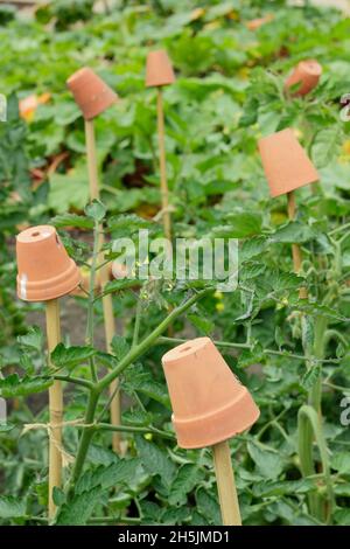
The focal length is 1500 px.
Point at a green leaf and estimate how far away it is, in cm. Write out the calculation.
Pixel: (110, 475)
Endpoints: (76, 486), (140, 465)
Size in pixels = √((140 − 76)² + (486 − 465)²) = 67 px
Real size ≈ 7.1 cm
Distance = focal length × real size / size in pixels = 1500 × 7.1 / 67 = 159.0 cm
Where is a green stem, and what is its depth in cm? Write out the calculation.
Pixel: (92, 298)
Endpoints: (92, 379), (95, 222)
Size in pixels = √((95 − 92)² + (379 − 222)²) = 157 px
Real size ≈ 16.9 cm
Distance = focal length × real size / size in pixels = 1500 × 16.9 / 157 = 161.5 cm
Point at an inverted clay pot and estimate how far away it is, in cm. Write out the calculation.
Pixel: (205, 395)
Endpoints: (183, 344), (224, 439)
Size in pixels = √((224 − 183)² + (439 − 344)²) = 103 px
Real size ≈ 9.7 cm
Distance = focal length × real size / size in pixels = 1500 × 9.7 / 103 = 141.3 cm
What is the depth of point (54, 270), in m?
1.575
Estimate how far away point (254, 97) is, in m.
2.182
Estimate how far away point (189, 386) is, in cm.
139.2
